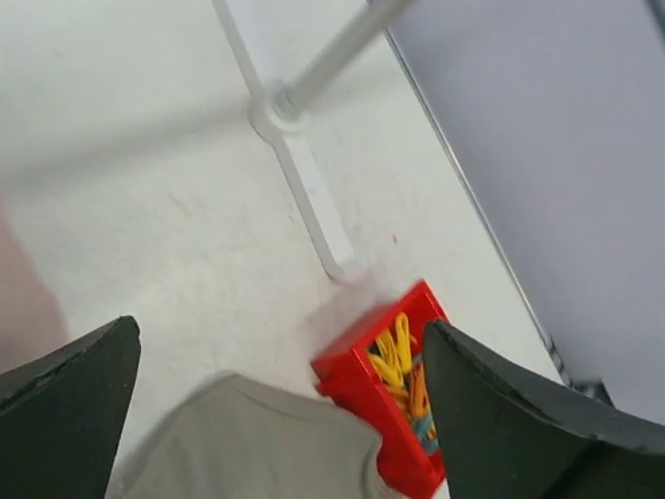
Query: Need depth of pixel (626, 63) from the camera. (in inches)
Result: Pixel (626, 63) sits about 24.2 inches away.
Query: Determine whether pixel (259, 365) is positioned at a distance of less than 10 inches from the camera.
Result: no
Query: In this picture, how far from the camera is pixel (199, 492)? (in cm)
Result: About 39.0 centimeters from the camera.
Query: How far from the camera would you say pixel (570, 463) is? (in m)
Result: Maybe 0.070 meters.
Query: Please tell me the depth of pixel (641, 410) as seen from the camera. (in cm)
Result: Maybe 75.1 centimeters.
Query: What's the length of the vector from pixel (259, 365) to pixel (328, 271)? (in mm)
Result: Roughly 123 millimeters.
